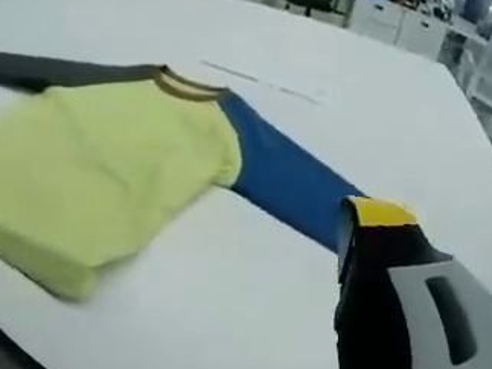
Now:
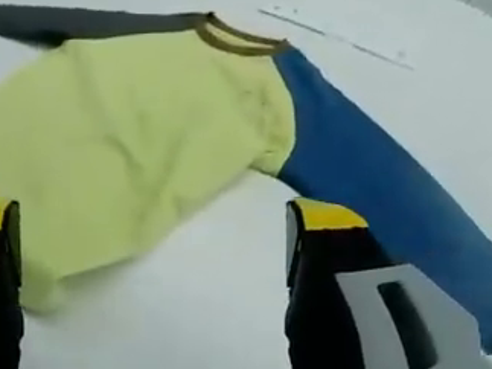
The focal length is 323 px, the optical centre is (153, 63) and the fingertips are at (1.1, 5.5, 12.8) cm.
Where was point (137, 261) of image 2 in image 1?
[138, 256]
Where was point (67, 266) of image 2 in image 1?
[93, 257]
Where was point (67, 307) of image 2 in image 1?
[94, 291]
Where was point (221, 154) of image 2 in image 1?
[188, 175]
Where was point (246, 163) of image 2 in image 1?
[206, 180]
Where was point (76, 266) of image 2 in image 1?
[100, 258]
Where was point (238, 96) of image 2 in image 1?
[193, 132]
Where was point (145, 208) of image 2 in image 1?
[137, 216]
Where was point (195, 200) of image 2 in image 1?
[174, 208]
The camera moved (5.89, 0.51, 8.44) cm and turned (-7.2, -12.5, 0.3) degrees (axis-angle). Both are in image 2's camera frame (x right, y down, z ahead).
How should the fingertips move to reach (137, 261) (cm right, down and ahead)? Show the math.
Same point in image 1: (138, 256)
Lens distortion: large, but it has little effect on this depth
With the camera's turn undone = (138, 256) rotated by (7.2, 12.5, -0.3) degrees = (209, 206)
Shift in x = 209 - 137 = 72 px
Pixels from centre = 209 - 153 = 56 px
Depth = (focal length * move right - pixels from centre * move ahead) / shift = (323 * 5.89 - 56 * 8.44) / 72 = (1902.47 - 472.64) / 72 = 1429.83 / 72 = 19.9 cm
Right of the camera ~ -1.1 cm
Down from the camera ~ 14.1 cm
Offset = (right, down, depth) - fingertips = (-1.1, 14.1, 19.9) - (1.1, 5.5, 12.8) = (-2.2, 8.6, 7.1) cm
Would the fingertips close on that exact spot? no
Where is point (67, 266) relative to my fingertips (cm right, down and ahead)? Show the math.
Same point in image 1: (93, 257)
Lens distortion: large, but it has little effect on this depth
With the camera's turn undone = (93, 257) rotated by (7.2, 12.5, -0.3) degrees = (167, 203)
Shift in x = 167 - 67 = 100 px
Pixels from centre = 167 - 153 = 14 px
Depth = (focal length * move right - pixels from centre * move ahead) / shift = (323 * 5.89 - 14 * 8.44) / 100 = (1902.47 - 118.16) / 100 = 1784.31 / 100 = 17.8 cm
Right of the camera ~ -5.7 cm
Down from the camera ~ 13.4 cm
Offset = (right, down, depth) - fingertips = (-5.7, 13.4, 17.8) - (1.1, 5.5, 12.8) = (-6.8, 7.9, 5.0) cm
Would the fingertips close on that exact spot? no
